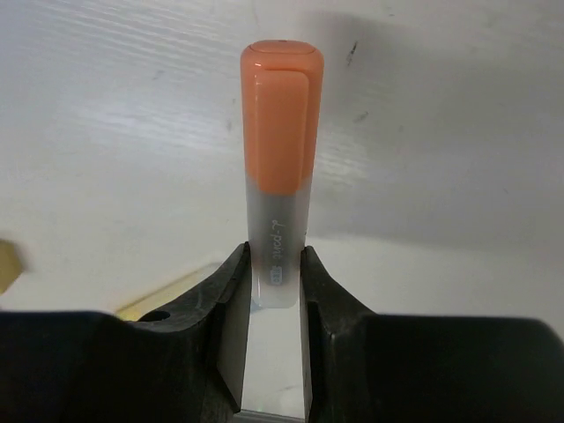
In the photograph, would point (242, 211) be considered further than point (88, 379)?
Yes

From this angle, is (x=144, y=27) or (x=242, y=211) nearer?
(x=144, y=27)

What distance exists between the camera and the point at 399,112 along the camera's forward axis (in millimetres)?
159

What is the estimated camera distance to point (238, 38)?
14.4 cm

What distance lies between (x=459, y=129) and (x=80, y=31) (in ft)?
0.572

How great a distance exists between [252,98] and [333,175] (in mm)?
95

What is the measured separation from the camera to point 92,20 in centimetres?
14.3

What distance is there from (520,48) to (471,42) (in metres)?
0.020

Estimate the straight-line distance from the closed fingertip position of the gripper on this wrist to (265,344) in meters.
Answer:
0.168

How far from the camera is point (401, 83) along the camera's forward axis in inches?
5.94

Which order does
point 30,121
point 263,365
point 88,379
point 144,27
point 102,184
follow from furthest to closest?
point 263,365, point 102,184, point 30,121, point 144,27, point 88,379

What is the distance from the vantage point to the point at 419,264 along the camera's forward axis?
0.219m

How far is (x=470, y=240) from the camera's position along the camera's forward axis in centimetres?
20.4

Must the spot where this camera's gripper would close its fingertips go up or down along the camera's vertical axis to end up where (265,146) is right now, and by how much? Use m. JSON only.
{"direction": "up", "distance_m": 0.038}

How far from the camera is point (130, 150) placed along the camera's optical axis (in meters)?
0.180

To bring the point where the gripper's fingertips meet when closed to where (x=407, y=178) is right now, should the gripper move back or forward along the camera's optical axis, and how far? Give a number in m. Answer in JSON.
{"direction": "forward", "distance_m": 0.031}

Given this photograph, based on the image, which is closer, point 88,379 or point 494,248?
point 88,379

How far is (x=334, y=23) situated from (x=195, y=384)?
13.5 centimetres

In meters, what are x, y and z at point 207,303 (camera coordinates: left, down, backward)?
(0.020, 0.023, -0.084)

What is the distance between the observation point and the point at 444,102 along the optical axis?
0.508 feet

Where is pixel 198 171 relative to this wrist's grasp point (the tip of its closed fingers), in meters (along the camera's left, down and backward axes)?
(0.043, -0.039, -0.037)

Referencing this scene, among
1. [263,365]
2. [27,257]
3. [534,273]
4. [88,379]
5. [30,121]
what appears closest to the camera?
[88,379]

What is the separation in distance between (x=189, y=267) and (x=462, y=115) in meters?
0.185

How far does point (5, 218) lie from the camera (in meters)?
0.217

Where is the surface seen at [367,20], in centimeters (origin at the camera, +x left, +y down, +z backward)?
(-3.1, -7.5, -13.7)

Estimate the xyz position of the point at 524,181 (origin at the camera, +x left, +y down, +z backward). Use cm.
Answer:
(-12.2, -1.4, -17.7)
